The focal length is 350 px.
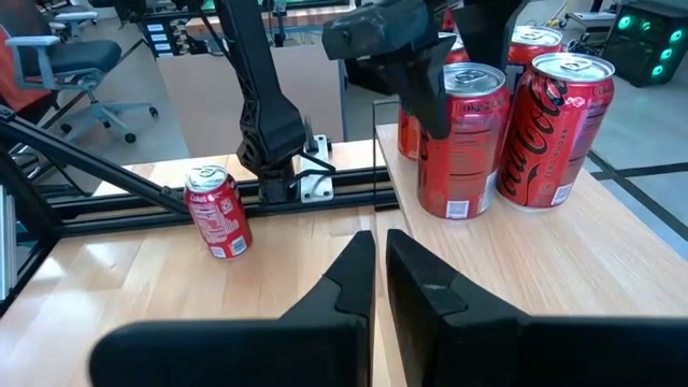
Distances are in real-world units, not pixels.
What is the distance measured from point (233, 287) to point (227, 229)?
0.248ft

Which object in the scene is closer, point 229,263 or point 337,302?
point 337,302

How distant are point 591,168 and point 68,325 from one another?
2.25 m

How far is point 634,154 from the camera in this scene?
1.95 metres

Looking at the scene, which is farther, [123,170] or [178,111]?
[178,111]

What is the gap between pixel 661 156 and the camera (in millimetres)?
1920

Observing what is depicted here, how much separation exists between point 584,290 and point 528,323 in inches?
10.61

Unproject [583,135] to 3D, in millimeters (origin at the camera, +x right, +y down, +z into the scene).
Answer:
(185, -44, 267)

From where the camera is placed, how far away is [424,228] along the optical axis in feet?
1.01

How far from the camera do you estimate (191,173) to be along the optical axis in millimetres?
428

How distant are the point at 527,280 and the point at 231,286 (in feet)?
1.13

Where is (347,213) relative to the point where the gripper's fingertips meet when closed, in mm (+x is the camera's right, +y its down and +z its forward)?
(-3, 13, 438)

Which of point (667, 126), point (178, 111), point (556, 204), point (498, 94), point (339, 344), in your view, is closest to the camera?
point (339, 344)

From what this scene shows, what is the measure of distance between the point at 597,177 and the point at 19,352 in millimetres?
2231

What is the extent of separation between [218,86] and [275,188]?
4.597 feet

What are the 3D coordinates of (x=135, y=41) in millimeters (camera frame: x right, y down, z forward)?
(-2240, -1643, 3754)

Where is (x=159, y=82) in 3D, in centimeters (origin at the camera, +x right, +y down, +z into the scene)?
(-168.8, -102.2, 320.2)

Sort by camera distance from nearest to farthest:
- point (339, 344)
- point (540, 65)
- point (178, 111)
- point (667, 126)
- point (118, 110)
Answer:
1. point (339, 344)
2. point (540, 65)
3. point (178, 111)
4. point (667, 126)
5. point (118, 110)

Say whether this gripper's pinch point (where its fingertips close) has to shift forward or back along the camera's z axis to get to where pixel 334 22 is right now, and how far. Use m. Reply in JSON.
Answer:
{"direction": "forward", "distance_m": 0.080}

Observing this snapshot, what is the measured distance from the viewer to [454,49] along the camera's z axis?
1.018ft

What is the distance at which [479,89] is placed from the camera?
241 mm

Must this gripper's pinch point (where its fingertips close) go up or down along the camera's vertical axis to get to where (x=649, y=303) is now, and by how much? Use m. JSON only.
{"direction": "down", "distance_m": 0.058}

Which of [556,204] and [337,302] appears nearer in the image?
[337,302]

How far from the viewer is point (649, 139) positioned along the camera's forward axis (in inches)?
81.05

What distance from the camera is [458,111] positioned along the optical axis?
0.24m

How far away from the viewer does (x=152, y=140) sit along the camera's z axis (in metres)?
2.35

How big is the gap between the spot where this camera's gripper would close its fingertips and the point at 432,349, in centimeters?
4.7
